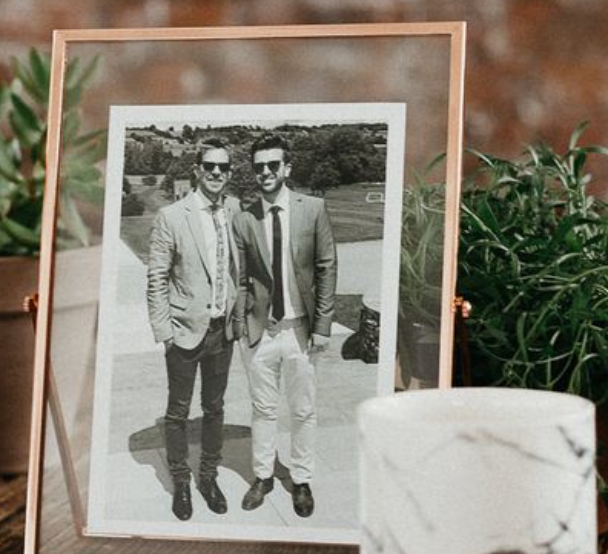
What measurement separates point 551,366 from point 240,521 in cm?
17

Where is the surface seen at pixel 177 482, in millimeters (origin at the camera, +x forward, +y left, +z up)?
(680, 60, -98)

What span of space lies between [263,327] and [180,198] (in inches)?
3.0

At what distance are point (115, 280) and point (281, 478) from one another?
128mm

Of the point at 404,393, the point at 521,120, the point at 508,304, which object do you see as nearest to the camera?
the point at 404,393

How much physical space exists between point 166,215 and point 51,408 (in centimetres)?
11

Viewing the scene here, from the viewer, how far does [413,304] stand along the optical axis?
68 centimetres

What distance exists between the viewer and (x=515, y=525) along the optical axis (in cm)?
54

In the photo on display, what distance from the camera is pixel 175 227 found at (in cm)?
70

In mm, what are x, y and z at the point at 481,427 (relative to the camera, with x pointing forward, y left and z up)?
(531, -65, -55)

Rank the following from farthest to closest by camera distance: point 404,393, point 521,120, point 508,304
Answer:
point 521,120, point 508,304, point 404,393

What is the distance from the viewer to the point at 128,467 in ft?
2.25

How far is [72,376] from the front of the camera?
73 centimetres

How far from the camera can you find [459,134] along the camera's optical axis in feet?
2.25

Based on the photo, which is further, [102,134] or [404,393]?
[102,134]

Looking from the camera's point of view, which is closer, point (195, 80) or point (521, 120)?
point (195, 80)

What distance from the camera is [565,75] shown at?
4.53ft

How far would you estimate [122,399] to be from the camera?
0.69 meters

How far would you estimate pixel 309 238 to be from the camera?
686 mm

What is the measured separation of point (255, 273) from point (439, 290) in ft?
0.29

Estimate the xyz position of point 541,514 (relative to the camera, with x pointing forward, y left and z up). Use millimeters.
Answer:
(540, -89, -89)

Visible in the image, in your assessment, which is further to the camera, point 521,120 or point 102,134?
point 521,120

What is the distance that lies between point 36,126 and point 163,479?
0.32m
